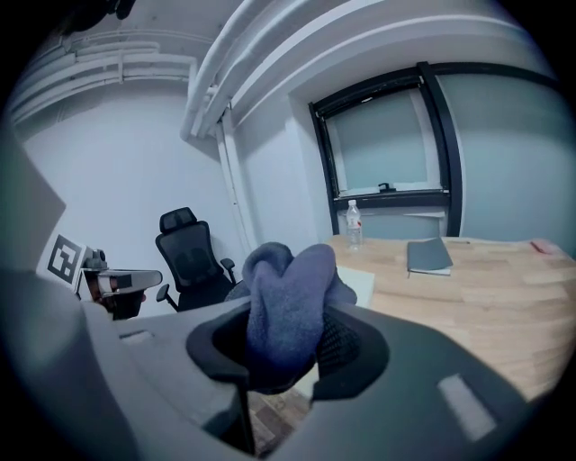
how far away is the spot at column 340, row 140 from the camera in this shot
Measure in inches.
38.6

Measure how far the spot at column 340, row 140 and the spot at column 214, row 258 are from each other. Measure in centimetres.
158.1

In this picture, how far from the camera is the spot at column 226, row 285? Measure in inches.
42.9

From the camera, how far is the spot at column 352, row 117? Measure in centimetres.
83.6

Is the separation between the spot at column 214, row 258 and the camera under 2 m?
Yes

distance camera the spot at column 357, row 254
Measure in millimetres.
572

